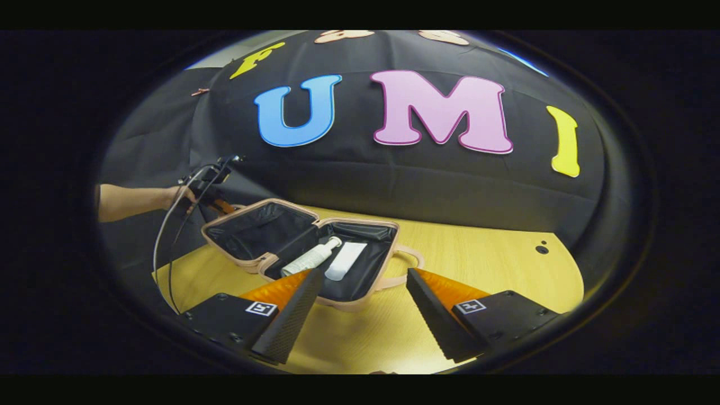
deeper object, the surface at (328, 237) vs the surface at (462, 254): the surface at (328, 237)
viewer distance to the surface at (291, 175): 561 mm
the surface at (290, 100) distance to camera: 356 mm
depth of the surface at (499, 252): 365 mm
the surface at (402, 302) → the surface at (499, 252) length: 363 mm
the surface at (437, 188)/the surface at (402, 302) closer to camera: the surface at (402, 302)
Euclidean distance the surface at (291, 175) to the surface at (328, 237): 292 mm
